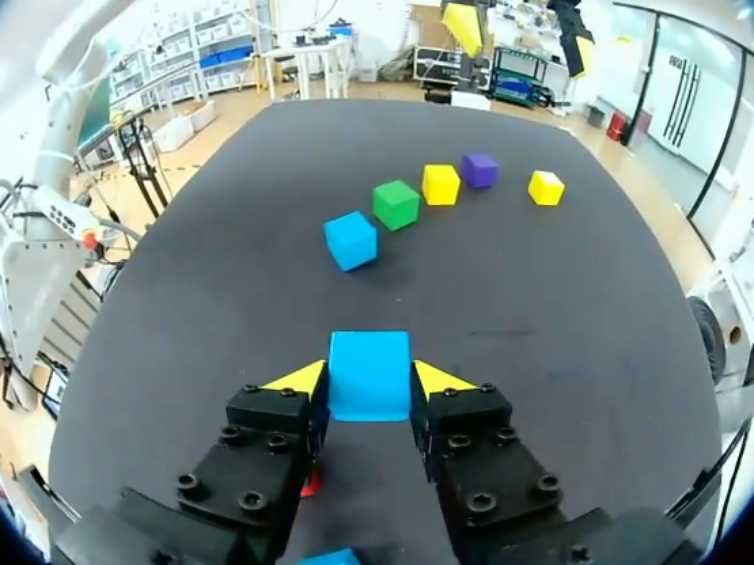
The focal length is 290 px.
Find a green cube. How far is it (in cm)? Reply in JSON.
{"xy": [396, 201], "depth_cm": 24.2}
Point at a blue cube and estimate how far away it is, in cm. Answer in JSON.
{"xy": [351, 237], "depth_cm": 21.2}
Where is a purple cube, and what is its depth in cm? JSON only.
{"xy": [477, 167], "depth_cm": 29.3}
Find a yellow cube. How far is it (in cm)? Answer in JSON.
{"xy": [442, 181], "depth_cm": 27.0}
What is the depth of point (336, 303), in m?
0.208
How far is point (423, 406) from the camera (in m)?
0.073
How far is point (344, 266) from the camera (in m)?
0.224
